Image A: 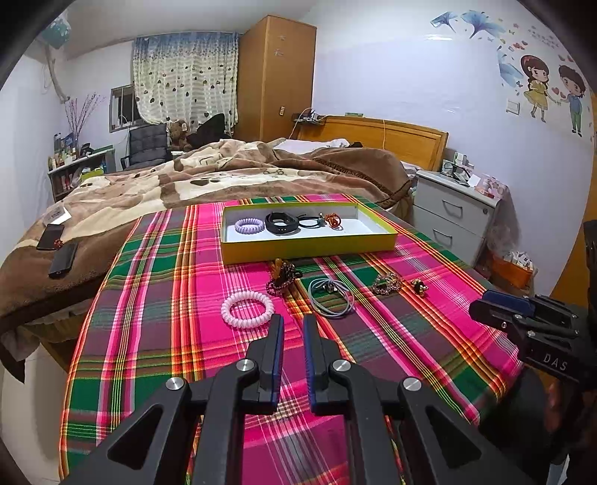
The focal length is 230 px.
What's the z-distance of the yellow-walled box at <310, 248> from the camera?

32.6 cm

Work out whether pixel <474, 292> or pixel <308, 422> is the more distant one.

pixel <474, 292>

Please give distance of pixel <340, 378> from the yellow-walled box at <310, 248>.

25.9 cm

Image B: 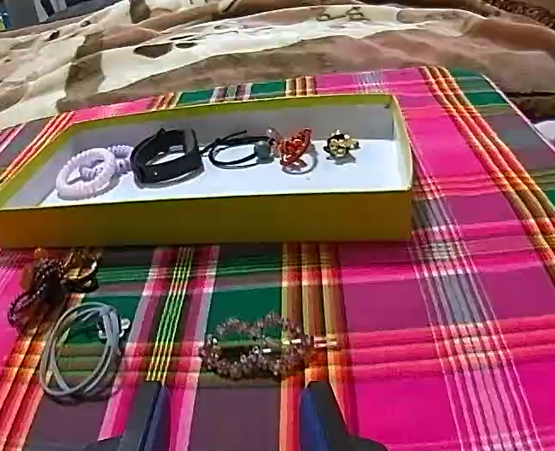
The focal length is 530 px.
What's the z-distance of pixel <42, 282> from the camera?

26.9 cm

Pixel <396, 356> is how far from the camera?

22.3 cm

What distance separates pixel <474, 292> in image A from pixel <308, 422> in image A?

31.8 cm

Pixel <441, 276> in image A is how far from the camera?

31.5 cm

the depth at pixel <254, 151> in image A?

134.6 cm

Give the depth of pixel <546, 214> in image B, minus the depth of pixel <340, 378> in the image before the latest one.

22.2 cm

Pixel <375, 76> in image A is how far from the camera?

127.3 cm

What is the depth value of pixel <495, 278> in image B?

25.6 cm

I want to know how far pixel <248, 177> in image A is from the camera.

93.7 cm

